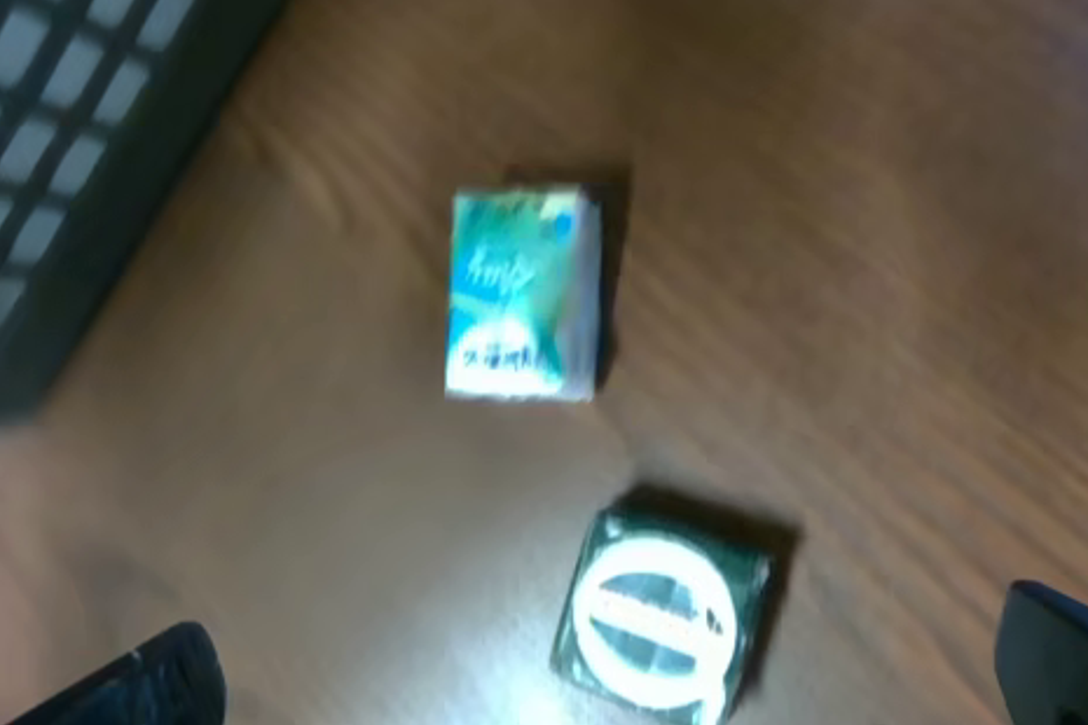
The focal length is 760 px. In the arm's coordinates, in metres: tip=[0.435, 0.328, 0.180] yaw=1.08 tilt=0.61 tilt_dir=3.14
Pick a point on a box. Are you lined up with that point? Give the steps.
Box: at (525, 279)
Going straight down, the gripper lands at: (746, 549)
Gap right in the image ~ -0.073 m
Gap up in the image ~ 0.092 m
Image right, in the arm's axes = (cos(yaw), sin(yaw)) = (cos(1.08), sin(1.08)) = (0.471, 0.882)
Image up, in the arm's axes = (-sin(yaw), cos(yaw)) = (-0.882, 0.471)
Move = gap right * image right + gap up * image up = -0.073 * (0.471, 0.882) + 0.092 * (-0.882, 0.471) = (-0.116, -0.021) m
Target = tip + move = (0.435, 0.328) + (-0.116, -0.021) = (0.319, 0.307) m
Distance to move = sqrt((-0.116)**2 + (-0.021)**2) = 0.118 m
Lined up (within 0.02 m)? 0.118 >= 0.02, so no
